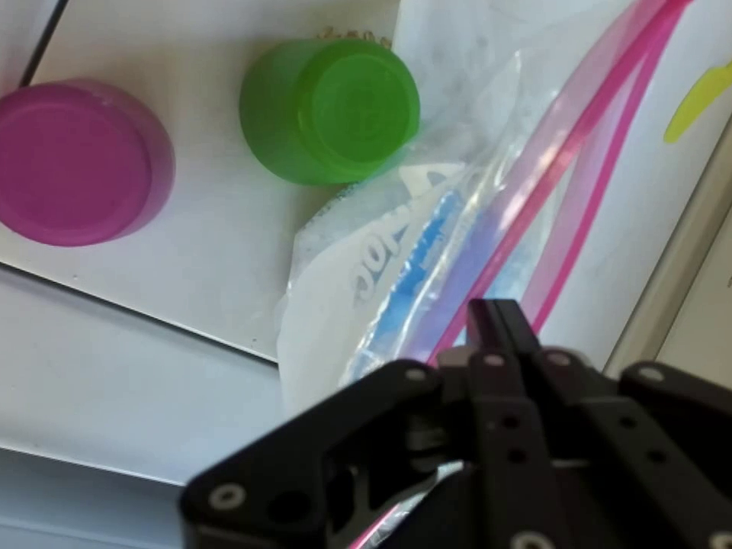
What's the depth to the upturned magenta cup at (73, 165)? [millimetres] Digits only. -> 201
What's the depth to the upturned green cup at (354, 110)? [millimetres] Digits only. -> 230
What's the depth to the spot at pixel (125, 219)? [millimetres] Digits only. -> 212
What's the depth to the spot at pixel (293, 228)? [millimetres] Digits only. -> 322
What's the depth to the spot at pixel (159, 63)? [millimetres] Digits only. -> 278
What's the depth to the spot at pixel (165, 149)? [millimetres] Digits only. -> 258
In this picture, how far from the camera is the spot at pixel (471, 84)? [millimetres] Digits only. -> 340
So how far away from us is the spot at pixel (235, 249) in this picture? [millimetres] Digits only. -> 313
